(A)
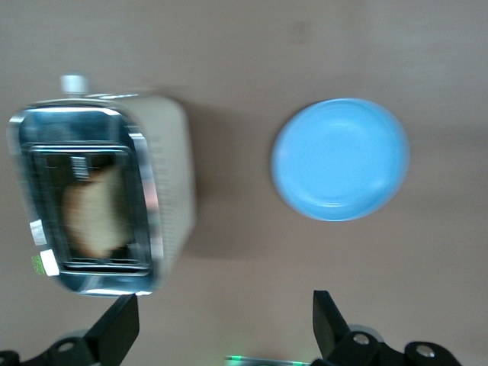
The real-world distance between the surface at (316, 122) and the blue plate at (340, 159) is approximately 7.2 cm.
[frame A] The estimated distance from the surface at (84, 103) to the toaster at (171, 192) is 14.4 cm.
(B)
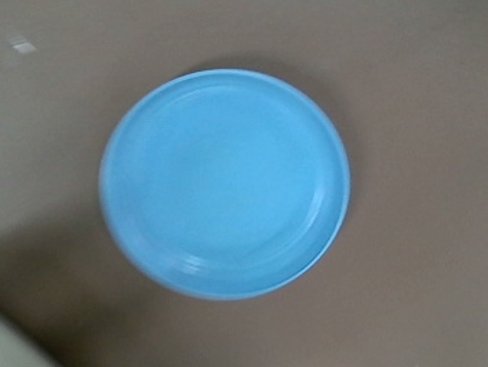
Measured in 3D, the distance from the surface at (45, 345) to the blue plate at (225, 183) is 24.0 cm.
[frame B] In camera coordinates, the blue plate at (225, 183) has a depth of 45.1 cm.
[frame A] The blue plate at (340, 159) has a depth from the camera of 47.7 cm.
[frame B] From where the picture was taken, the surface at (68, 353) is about 51.2 cm away.
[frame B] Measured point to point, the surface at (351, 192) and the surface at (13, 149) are 28.7 cm apart.
